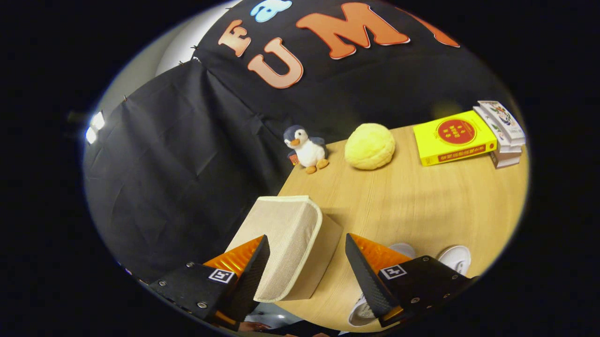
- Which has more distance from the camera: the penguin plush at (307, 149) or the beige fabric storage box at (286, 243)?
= penguin plush
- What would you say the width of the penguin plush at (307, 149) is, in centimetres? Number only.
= 13.3
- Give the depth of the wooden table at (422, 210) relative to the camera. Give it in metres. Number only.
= 0.274
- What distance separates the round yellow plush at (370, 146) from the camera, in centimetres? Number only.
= 41.5
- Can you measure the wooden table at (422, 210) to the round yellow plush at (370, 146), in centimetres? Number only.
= 25.3
